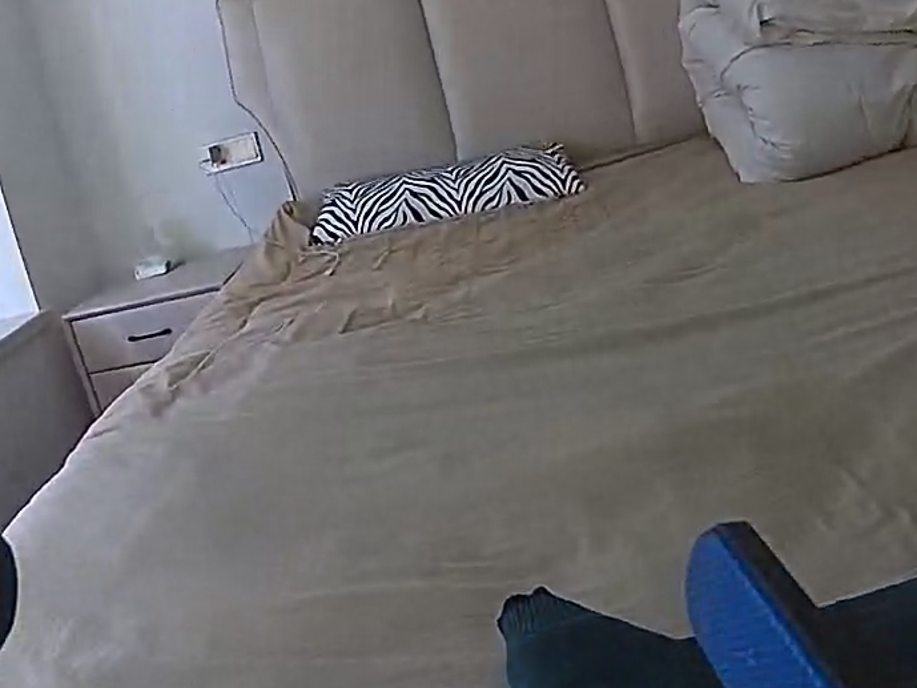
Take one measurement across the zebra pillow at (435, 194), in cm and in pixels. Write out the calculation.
Physical size ≈ 63.2 cm
Opposite edges: (314, 220), (575, 165)
Size in the image = √((575 − 314)² + (220 − 165)²) = 267 px
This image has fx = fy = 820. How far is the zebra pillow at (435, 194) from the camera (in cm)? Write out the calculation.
Distance from the camera = focal length × physical size / size in the image = 820 × 63.2 / 267 = 194.1 cm
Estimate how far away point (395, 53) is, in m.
2.084
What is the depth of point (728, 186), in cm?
149.9
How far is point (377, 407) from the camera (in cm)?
93.6
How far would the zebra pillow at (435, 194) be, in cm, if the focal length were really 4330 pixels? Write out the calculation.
Distance from the camera = focal length × physical size / size in the image = 4330 × 63.2 / 267 = 1024.9 cm
